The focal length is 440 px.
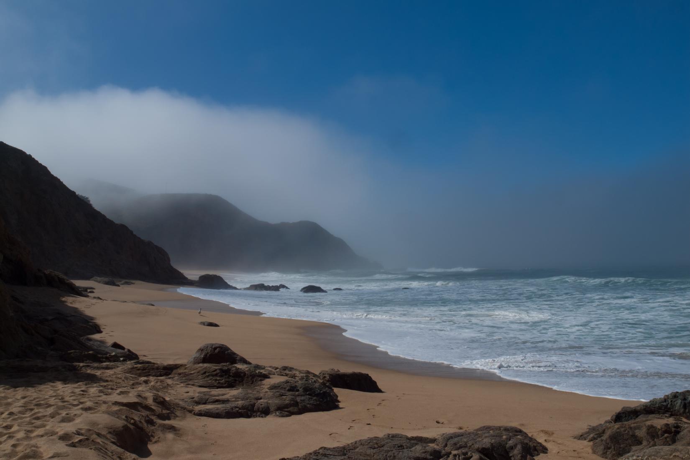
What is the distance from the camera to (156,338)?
9195 millimetres

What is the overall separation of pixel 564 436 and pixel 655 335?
9213 mm

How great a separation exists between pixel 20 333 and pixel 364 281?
46.7 metres

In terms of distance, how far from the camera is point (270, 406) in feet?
15.2

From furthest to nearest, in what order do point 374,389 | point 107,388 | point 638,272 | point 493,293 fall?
point 638,272
point 493,293
point 374,389
point 107,388

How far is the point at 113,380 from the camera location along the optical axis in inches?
192

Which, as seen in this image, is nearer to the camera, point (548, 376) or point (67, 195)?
point (548, 376)

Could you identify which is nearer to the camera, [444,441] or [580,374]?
[444,441]

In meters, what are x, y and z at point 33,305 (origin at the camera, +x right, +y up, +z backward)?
(-6.35, -1.55, -8.91)

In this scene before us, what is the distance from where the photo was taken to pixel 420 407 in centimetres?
556

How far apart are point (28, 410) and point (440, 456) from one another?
3382 millimetres

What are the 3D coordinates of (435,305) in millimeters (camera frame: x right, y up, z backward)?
(4138, -3469, -20000)

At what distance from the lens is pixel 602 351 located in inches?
389

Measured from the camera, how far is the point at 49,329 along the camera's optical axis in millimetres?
6637

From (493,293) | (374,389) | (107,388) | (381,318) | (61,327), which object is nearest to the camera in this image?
(107,388)

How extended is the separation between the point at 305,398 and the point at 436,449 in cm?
191

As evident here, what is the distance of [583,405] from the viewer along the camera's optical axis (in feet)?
20.2

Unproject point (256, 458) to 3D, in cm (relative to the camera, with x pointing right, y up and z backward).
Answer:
(-70, -181, -346)

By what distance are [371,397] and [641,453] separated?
10.3 feet

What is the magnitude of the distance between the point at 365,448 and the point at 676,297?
22370 millimetres

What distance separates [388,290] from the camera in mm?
32875

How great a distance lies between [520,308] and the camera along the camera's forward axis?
17.7 metres

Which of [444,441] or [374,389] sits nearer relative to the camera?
[444,441]
